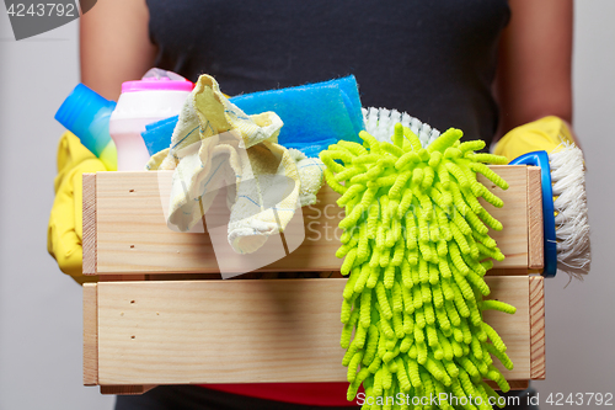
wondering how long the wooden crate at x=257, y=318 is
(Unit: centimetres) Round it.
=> 38 cm
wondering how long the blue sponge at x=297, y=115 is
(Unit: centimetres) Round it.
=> 18 cm
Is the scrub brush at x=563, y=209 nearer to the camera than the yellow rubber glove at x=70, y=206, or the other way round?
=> the scrub brush
